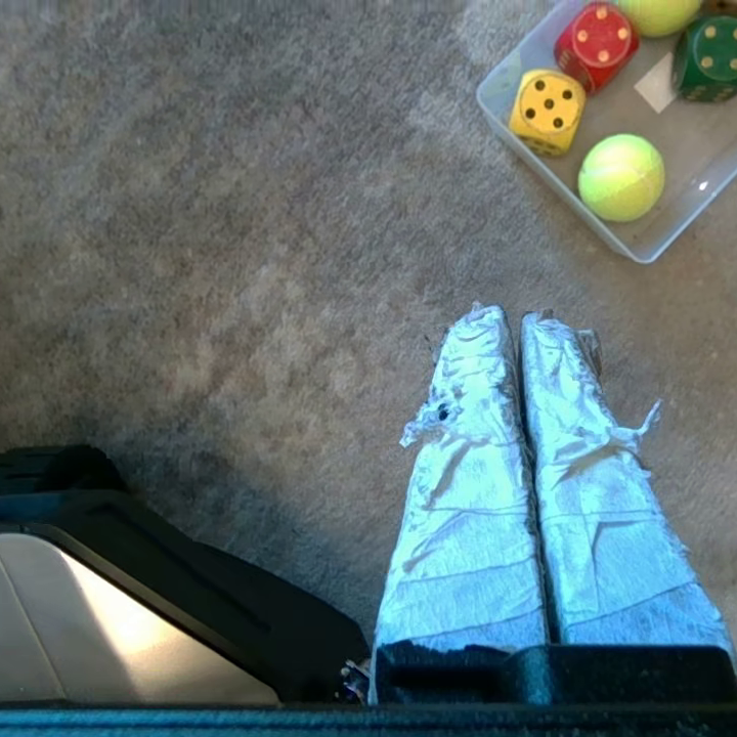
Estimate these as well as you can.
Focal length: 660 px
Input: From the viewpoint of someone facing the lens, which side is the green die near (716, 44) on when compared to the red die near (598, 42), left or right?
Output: Left.
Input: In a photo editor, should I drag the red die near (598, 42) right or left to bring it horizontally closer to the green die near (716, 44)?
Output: Right.
